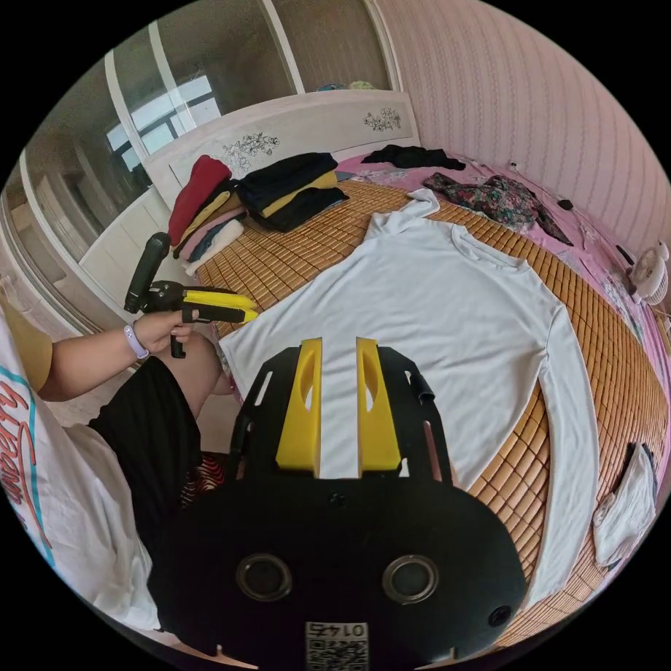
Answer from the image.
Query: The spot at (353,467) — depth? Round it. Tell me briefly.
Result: The scene depth at the spot at (353,467) is 10 inches.
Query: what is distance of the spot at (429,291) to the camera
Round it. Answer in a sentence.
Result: The range from the camera to the spot at (429,291) is 16 inches.
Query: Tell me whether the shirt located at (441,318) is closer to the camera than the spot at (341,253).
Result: yes
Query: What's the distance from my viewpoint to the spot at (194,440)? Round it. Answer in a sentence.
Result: The range from the camera to the spot at (194,440) is 14 inches.
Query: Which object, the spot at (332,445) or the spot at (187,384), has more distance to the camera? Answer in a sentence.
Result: For the spot at (332,445) versus the spot at (187,384), the deeper object is the spot at (187,384).
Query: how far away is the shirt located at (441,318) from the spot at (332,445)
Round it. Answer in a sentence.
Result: Measured point to point, the spot at (332,445) and the shirt located at (441,318) are 12 inches apart.
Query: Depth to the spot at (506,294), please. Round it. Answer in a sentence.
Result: The picture puts the spot at (506,294) at a depth of 14 inches.
